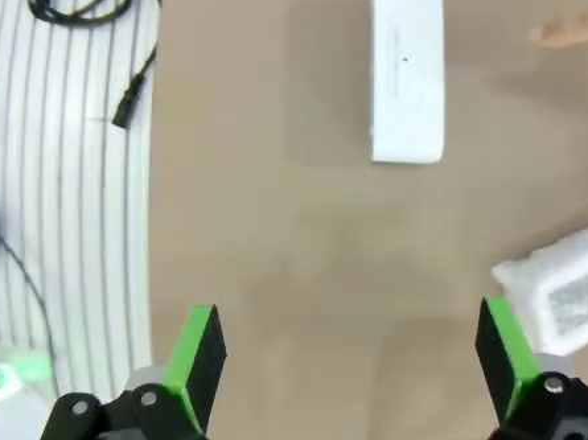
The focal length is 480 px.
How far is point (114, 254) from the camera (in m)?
0.51
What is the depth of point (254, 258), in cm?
38.3
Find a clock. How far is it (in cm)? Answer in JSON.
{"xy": [407, 68], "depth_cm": 31.1}
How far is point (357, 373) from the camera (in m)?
0.39
